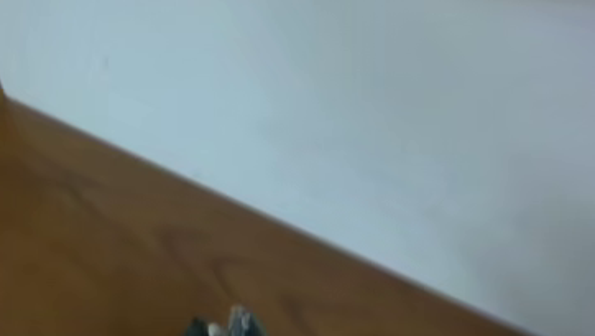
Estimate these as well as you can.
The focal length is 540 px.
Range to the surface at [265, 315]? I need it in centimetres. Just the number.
61.2
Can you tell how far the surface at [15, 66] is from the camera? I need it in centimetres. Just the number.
87.4
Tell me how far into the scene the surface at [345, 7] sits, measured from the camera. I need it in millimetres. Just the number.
490
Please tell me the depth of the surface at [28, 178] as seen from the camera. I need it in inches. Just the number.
30.9
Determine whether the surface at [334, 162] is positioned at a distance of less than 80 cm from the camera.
yep
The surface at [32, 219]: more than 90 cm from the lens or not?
nope
